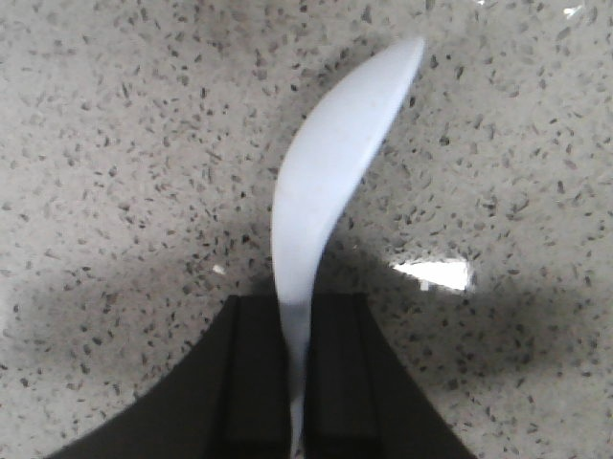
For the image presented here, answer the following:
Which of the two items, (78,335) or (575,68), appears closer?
(575,68)

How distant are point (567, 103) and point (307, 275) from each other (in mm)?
77

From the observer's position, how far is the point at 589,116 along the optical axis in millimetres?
117

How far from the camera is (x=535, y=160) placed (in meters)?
0.117

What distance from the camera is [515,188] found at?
12.0cm

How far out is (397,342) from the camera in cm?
12.9

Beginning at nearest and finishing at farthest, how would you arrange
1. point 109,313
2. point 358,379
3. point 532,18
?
point 358,379 < point 532,18 < point 109,313

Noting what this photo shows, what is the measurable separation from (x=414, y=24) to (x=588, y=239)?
71 mm

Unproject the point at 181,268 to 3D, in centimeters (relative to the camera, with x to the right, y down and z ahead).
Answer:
(-3.0, 1.6, 12.8)

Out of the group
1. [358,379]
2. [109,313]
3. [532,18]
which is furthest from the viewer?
[109,313]

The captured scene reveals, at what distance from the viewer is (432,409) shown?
75 mm

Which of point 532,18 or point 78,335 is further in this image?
point 78,335

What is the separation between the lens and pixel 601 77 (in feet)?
0.384

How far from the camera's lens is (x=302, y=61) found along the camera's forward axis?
0.116 m

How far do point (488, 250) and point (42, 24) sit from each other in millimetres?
128

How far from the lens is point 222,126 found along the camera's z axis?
12.0 cm

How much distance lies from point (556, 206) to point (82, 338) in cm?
13.3

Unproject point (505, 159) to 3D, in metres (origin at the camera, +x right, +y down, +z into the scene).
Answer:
(0.053, -0.013, 0.119)

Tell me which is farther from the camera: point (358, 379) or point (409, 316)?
point (409, 316)

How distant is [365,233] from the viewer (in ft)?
0.394

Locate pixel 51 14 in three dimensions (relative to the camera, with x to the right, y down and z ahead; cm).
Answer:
(-6.2, -5.0, 12.2)

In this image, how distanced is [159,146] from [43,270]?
5.0 cm

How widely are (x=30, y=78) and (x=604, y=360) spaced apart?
171mm
